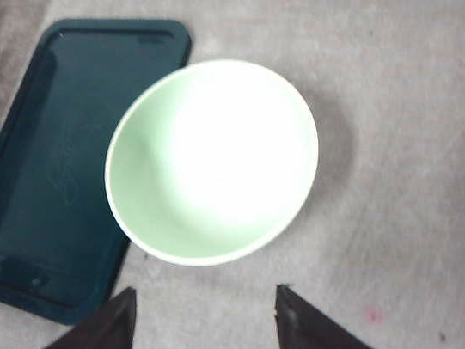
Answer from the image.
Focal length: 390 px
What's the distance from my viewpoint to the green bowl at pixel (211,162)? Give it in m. About 0.303 meters
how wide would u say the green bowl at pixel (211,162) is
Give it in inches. About 5.5 inches
